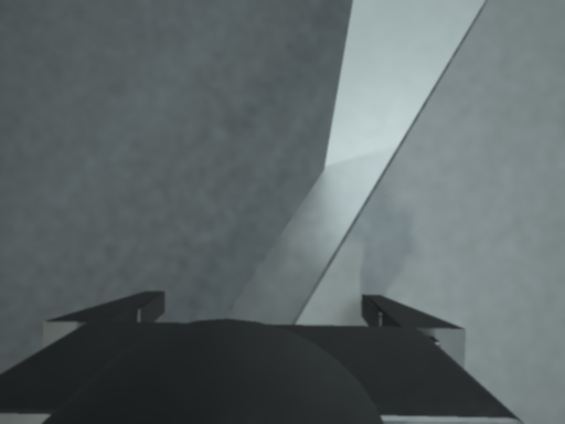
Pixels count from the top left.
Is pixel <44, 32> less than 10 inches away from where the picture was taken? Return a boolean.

true

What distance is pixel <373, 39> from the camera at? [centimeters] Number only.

134.3

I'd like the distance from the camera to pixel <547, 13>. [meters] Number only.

0.233

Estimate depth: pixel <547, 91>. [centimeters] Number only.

20.9

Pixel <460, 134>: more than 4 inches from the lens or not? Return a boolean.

true

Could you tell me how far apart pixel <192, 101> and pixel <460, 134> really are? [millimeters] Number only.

245

